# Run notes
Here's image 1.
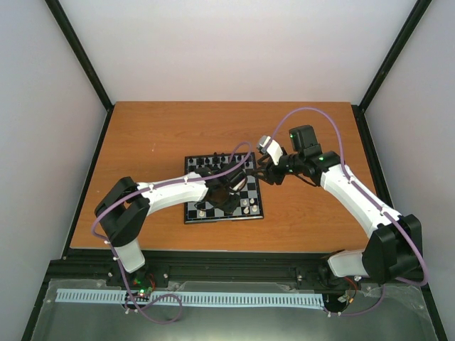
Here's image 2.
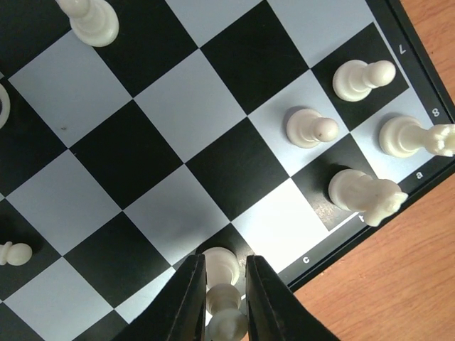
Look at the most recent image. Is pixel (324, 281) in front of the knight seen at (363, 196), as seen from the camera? no
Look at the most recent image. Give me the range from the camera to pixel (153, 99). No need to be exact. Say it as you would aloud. one hundred six millimetres
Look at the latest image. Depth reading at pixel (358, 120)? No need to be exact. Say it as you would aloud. one hundred sixteen millimetres
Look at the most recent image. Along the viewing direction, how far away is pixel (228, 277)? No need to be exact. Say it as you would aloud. one hundred ten millimetres
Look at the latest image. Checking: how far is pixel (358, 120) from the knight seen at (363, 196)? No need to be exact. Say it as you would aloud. thirty-four millimetres
